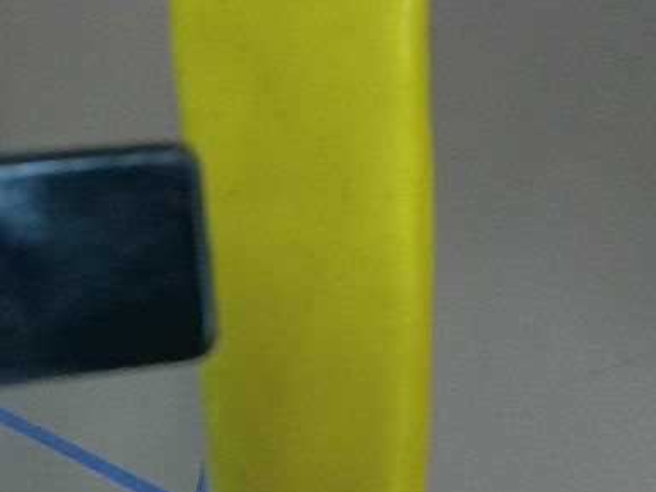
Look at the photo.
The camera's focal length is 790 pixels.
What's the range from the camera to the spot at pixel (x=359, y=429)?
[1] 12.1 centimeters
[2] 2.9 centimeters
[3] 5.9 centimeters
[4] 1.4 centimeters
[1]
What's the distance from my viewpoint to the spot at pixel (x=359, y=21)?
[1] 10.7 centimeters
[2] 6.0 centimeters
[1]
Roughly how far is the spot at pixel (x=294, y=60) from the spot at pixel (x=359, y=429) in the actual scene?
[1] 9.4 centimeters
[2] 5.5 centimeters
[2]
